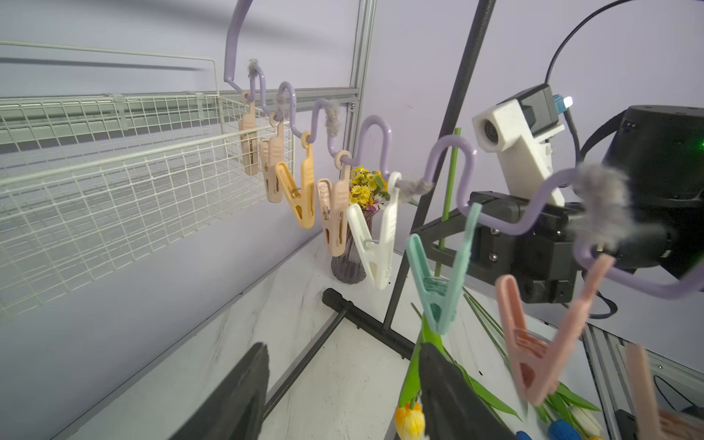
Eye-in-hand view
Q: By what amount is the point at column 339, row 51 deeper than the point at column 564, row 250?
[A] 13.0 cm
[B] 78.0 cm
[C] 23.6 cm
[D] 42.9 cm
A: D
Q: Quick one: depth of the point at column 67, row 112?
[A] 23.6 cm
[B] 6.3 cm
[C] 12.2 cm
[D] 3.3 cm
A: A
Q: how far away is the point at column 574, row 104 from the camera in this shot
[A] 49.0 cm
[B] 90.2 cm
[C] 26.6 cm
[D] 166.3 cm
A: A
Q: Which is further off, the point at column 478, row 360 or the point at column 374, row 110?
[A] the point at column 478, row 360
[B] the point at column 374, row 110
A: B
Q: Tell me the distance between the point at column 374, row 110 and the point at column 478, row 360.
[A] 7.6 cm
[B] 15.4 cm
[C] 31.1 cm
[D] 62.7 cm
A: D
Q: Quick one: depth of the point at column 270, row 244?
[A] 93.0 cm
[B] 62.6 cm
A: B
